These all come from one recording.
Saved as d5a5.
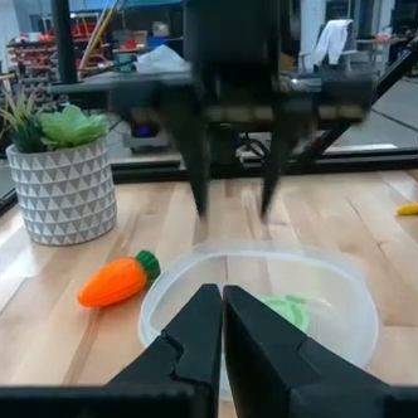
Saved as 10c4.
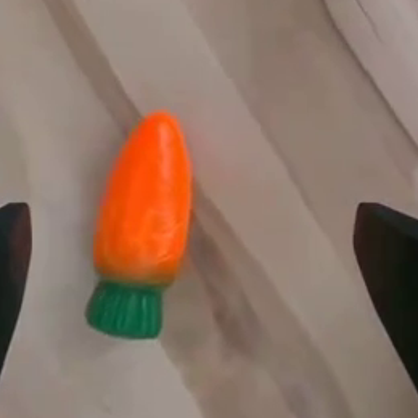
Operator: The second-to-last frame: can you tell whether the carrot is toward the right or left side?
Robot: left
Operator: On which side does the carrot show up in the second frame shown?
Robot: left
